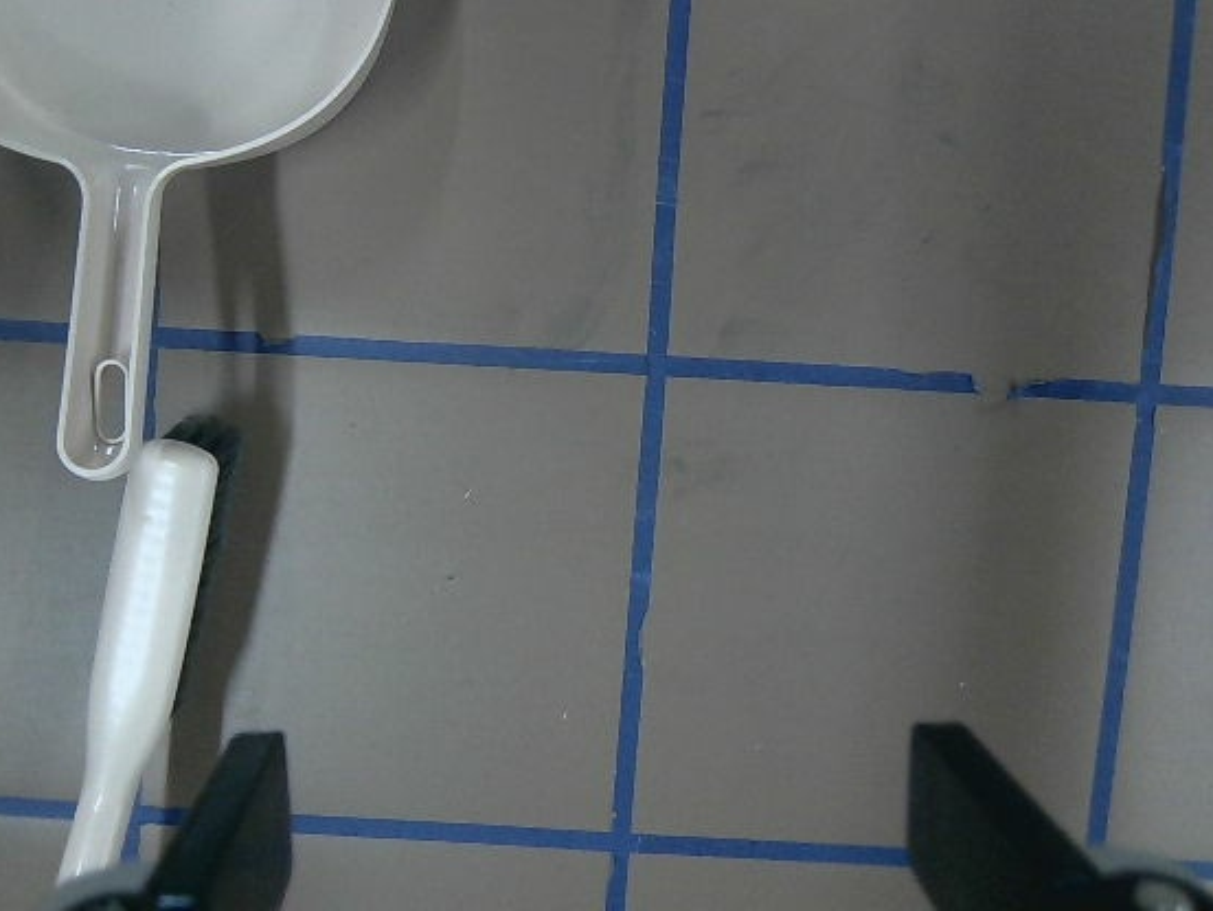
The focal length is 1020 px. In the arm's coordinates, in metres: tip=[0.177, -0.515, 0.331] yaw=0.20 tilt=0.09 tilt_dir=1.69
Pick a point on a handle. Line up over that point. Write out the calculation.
Handle: pixel (117, 240)
Where the gripper would land: (546, 497)
Gap right in the image ≈ -0.172 m
Gap up in the image ≈ 0.119 m
Image right, in the arm's axes = (cos(yaw), sin(yaw)) = (cos(0.20), sin(0.20)) = (0.980, 0.199)
Image up, in the arm's axes = (-sin(yaw), cos(yaw)) = (-0.199, 0.980)
Move = gap right × image right + gap up × image up = -0.172 × (0.980, 0.199) + 0.119 × (-0.199, 0.980) = (-0.192, 0.082) m
New position = tip + move = (0.177, -0.515) + (-0.192, 0.082) = (-0.015, -0.433) m
Length of the move = √((-0.192)² + 0.082²) = 0.209 m
Already lined up (within 0.02 m)? 0.209 ≥ 0.02, so no
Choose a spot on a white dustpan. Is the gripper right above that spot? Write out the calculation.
White dustpan: pixel (132, 20)
Where the gripper would land: (546, 497)
Gap right in the image ≈ -0.186 m
Gap up in the image ≈ 0.229 m
Image right, in the arm's axes = (cos(yaw), sin(yaw)) = (cos(0.20), sin(0.20)) = (0.980, 0.199)
Image up, in the arm's axes = (-sin(yaw), cos(yaw)) = (-0.199, 0.980)
Move = gap right × image right + gap up × image up = -0.186 × (0.980, 0.199) + 0.229 × (-0.199, 0.980) = (-0.228, 0.187) m
New position = tip + move = (0.177, -0.515) + (-0.228, 0.187) = (-0.051, -0.328) m
Length of the move = √((-0.228)² + 0.187²) = 0.295 m
Lined up (within 0.02 m)? 0.295 ≥ 0.02, so no
